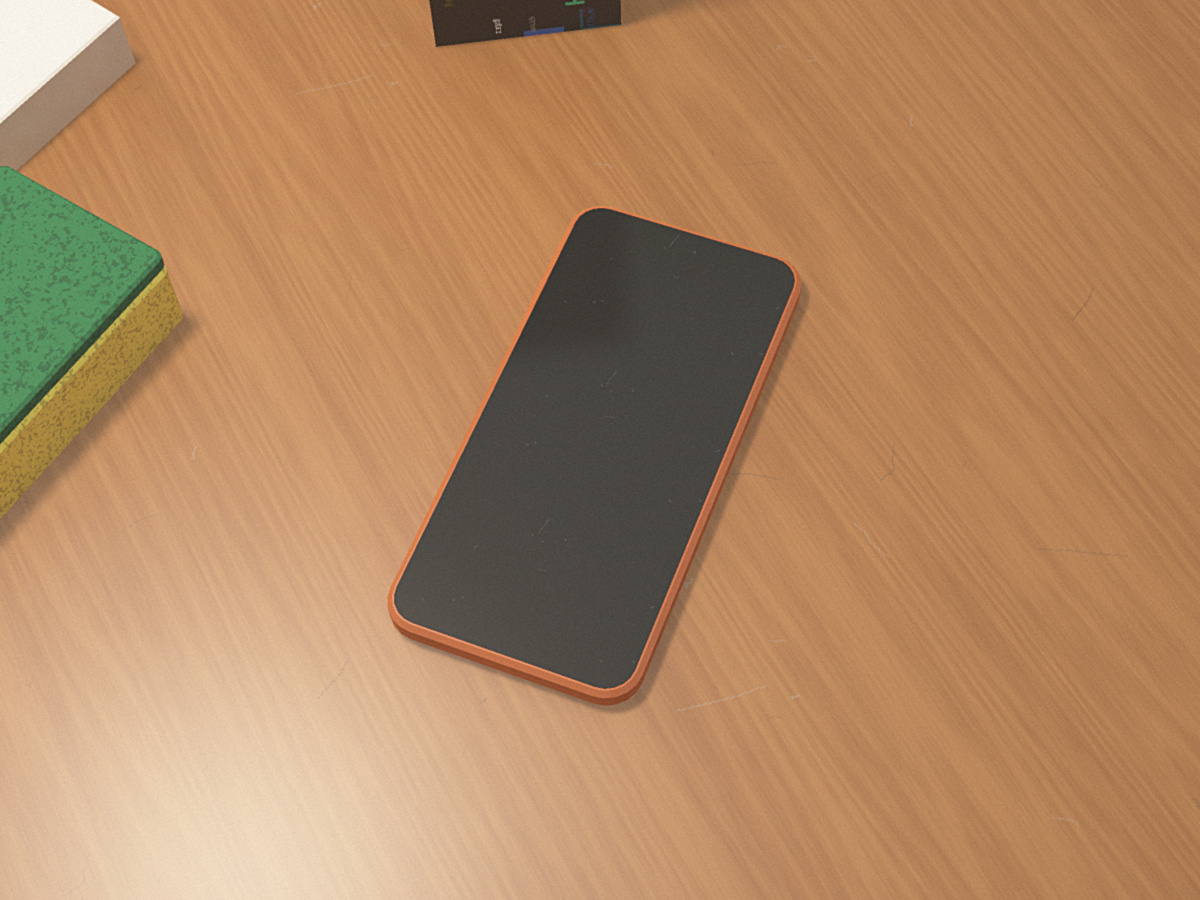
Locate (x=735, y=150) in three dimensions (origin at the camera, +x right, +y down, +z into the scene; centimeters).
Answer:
(4.3, -9.5, 62.1)

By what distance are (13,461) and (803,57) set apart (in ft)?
0.917

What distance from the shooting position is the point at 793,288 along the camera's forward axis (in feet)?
1.916

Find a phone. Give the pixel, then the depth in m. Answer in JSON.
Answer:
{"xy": [597, 456], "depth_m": 0.556}

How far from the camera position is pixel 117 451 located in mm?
571

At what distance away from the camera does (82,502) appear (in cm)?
56.2

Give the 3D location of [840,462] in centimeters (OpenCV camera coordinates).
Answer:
(6.9, 0.4, 56.3)

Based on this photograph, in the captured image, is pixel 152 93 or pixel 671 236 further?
pixel 152 93

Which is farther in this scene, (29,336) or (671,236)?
(671,236)

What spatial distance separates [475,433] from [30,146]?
0.597 feet

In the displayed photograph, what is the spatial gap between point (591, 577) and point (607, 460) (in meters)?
0.037

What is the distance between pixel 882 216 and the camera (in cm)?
60.6

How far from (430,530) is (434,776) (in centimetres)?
6.9

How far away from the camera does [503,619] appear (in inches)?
20.91

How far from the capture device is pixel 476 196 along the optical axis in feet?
2.016

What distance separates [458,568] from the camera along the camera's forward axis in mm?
539

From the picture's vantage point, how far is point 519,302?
1.948 ft

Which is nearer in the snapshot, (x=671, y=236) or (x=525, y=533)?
(x=525, y=533)
